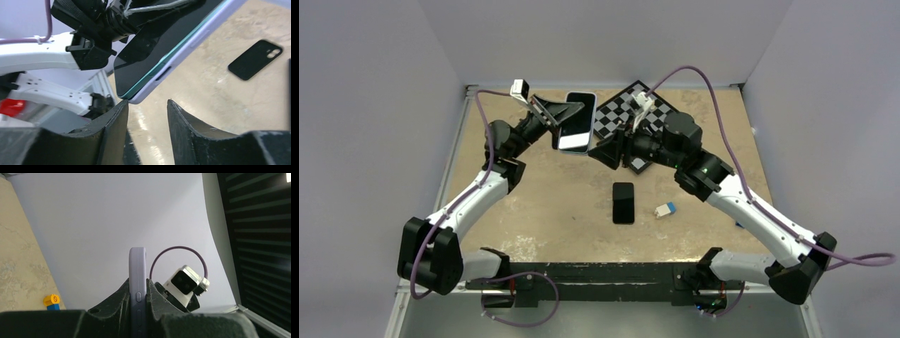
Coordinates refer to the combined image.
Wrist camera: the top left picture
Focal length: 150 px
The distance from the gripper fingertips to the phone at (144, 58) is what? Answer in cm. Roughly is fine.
roughly 5 cm

